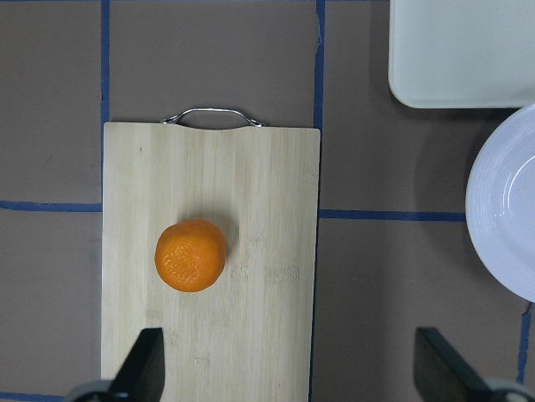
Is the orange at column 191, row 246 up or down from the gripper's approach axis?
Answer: down
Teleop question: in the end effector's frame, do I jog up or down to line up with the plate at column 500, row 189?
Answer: up
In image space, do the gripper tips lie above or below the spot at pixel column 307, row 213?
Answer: below
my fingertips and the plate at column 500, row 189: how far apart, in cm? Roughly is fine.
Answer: 37 centimetres
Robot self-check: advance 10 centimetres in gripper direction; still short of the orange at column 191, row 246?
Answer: yes
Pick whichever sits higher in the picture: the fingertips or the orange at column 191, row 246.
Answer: the orange at column 191, row 246
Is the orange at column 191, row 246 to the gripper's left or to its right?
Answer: left
